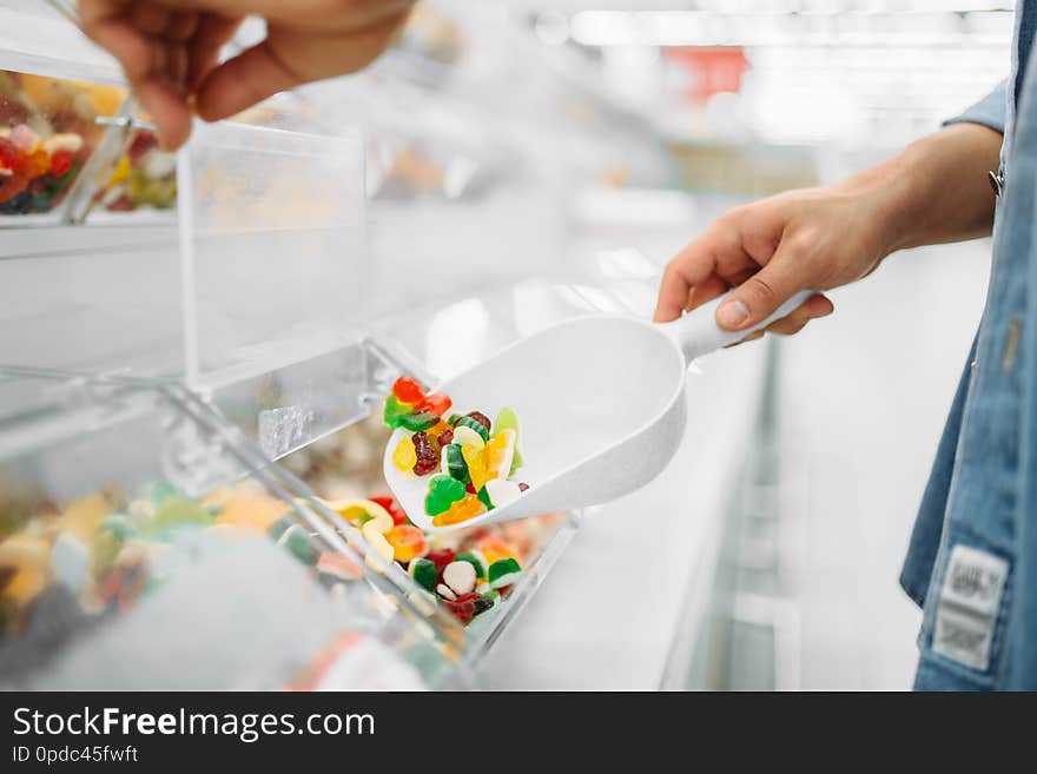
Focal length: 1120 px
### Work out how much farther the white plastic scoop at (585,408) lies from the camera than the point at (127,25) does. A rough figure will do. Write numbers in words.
two hundred fifty-one millimetres

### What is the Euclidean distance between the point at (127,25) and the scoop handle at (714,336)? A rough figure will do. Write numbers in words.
three hundred fifty-seven millimetres

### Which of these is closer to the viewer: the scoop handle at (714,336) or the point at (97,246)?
the scoop handle at (714,336)

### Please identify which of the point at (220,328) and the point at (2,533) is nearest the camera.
the point at (2,533)

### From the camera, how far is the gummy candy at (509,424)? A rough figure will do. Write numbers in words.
six hundred four millimetres

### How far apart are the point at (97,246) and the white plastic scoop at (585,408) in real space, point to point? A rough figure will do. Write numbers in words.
three hundred forty-three millimetres

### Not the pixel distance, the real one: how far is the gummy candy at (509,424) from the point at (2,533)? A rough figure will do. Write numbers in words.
two hundred sixty-six millimetres

